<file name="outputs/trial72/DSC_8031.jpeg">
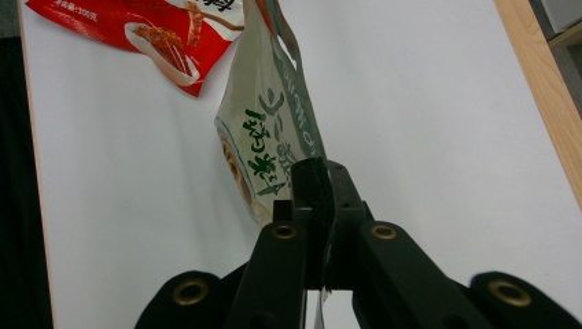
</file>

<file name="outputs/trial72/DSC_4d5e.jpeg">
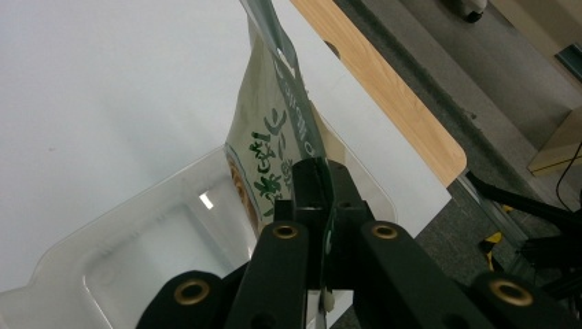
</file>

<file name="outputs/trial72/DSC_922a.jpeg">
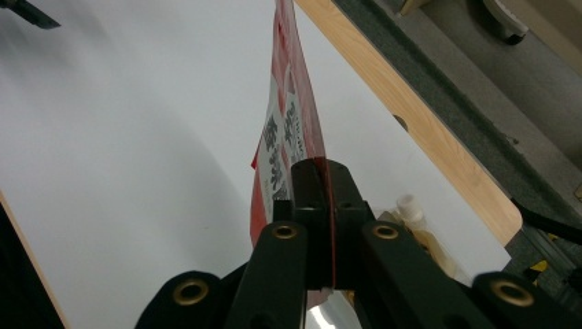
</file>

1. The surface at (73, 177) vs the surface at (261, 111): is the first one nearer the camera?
Yes.
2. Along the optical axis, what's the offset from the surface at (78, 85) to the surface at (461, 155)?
It's 10.6 centimetres farther away.
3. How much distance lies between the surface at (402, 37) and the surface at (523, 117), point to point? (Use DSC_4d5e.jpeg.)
My estimate is 69.1 centimetres.
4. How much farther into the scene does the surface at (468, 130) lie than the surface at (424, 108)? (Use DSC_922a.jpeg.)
About 77.8 centimetres.
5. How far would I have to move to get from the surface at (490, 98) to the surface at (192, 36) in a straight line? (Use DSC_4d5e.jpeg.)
Approximately 148.8 centimetres.
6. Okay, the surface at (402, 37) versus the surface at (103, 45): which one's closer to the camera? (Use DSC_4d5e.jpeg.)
The surface at (103, 45).
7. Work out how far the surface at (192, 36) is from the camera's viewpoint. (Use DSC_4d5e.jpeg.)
Roughly 34.9 centimetres from the viewpoint.
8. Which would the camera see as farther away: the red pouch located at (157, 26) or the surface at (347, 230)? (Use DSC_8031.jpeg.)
The red pouch located at (157, 26), it's more distant.
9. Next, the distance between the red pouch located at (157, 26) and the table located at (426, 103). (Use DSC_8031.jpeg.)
roughly 26.7 centimetres
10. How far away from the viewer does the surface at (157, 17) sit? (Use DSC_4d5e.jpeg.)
34.5 centimetres.
